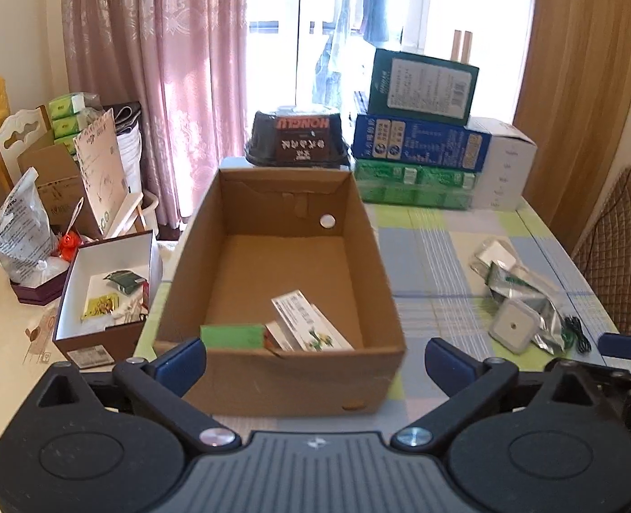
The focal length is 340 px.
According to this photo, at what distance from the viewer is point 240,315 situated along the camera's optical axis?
44.1 cm

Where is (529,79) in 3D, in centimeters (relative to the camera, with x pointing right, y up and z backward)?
(55.6, 46.2, -65.4)

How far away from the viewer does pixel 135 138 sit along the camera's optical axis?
1.315 m

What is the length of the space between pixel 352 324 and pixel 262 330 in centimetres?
18.8

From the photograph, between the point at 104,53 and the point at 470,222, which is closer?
the point at 470,222

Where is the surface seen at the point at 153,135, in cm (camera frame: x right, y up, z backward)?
(-81.6, 61.0, -147.6)

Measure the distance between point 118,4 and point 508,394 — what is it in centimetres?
188.5

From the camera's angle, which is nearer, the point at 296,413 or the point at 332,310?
the point at 296,413

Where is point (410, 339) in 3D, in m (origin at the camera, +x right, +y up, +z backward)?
(0.127, -0.110, -0.428)

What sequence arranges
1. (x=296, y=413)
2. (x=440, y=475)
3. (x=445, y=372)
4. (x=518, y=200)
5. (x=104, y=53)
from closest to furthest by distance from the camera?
(x=440, y=475), (x=445, y=372), (x=296, y=413), (x=518, y=200), (x=104, y=53)

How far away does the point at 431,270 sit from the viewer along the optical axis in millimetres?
535

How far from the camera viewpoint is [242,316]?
17.32 inches

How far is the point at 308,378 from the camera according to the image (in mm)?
273

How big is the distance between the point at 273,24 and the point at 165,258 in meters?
1.292

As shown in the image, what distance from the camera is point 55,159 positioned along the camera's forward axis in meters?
0.818

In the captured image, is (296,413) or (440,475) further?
(296,413)

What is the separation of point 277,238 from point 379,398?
13.38 inches

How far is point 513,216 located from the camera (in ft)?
2.266

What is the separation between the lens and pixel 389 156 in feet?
2.033

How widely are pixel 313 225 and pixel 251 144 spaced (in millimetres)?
209

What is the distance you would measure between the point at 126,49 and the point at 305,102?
1.012 meters

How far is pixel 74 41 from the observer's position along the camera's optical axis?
1.135 metres

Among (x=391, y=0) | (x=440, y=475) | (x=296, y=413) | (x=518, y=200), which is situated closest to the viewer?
(x=440, y=475)
